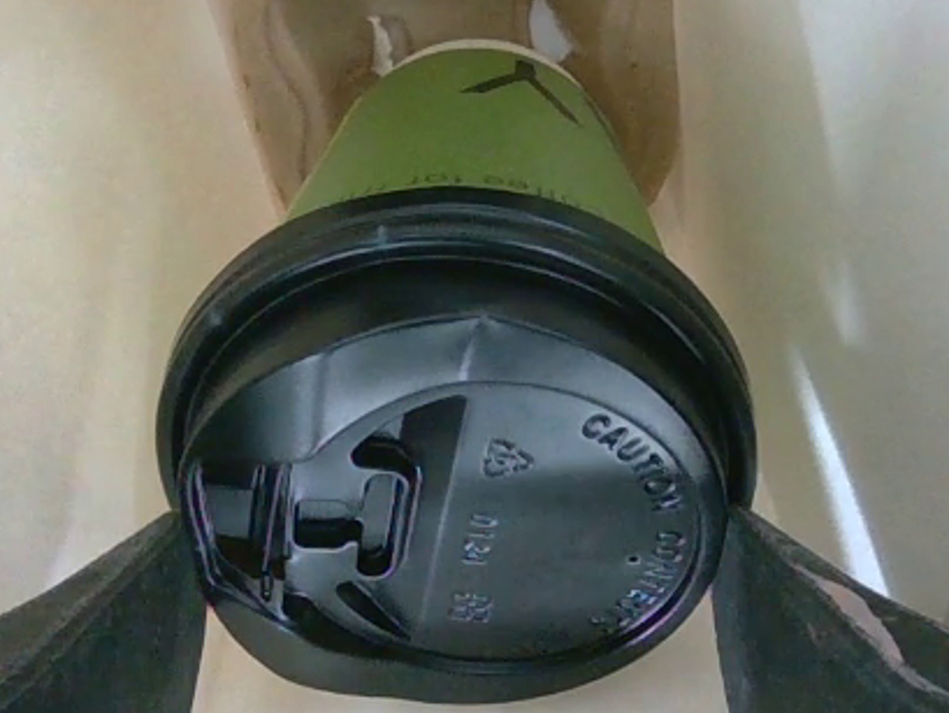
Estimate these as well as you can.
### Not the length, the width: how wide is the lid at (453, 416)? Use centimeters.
7.9

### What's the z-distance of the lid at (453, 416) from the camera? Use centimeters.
12.6

